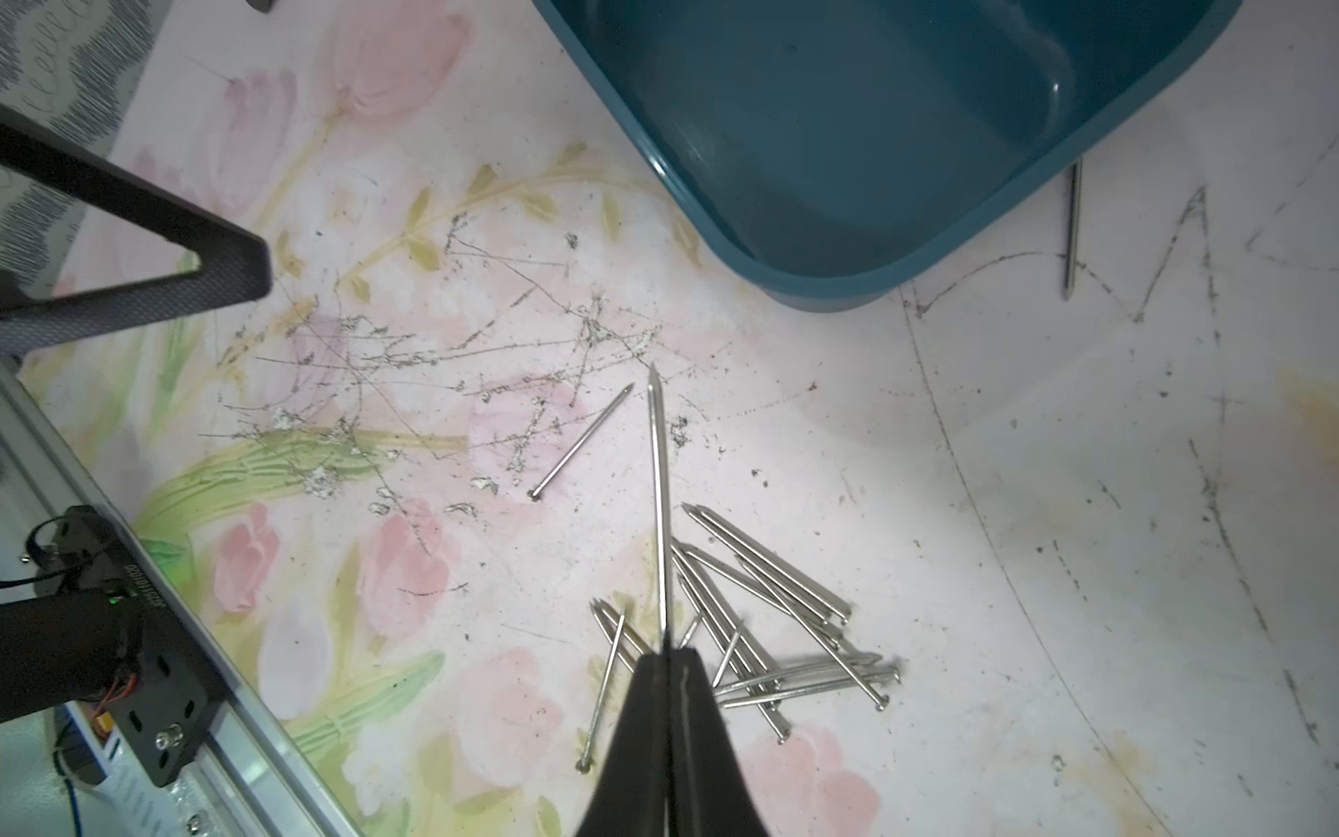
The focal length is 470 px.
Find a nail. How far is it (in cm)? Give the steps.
Pixel: (625, 390)
Endpoints: (530, 498), (633, 387)
Span in the image = √((633 - 530)² + (498 - 387)²) = 151 px
Physical span ≈ 7.4 cm
Depth = focal length · physical span / span in the image = 470 · 7.4 / 151 = 23.0 cm
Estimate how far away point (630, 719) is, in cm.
7.4
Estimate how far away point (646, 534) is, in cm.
22.1
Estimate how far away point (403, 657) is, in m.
0.257
